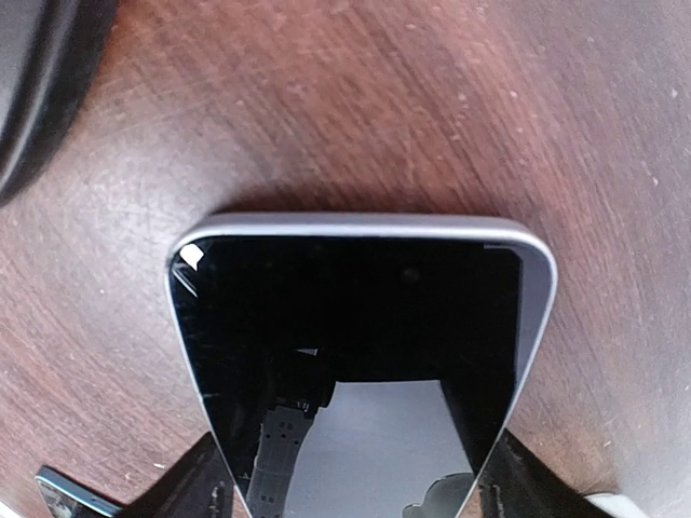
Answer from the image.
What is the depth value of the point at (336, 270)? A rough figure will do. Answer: About 6 cm
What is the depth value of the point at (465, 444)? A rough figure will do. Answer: About 8 cm
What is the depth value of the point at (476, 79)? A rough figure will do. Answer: About 6 cm
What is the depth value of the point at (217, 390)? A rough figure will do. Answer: About 7 cm
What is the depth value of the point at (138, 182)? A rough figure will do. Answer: About 6 cm
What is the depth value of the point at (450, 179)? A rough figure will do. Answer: About 6 cm
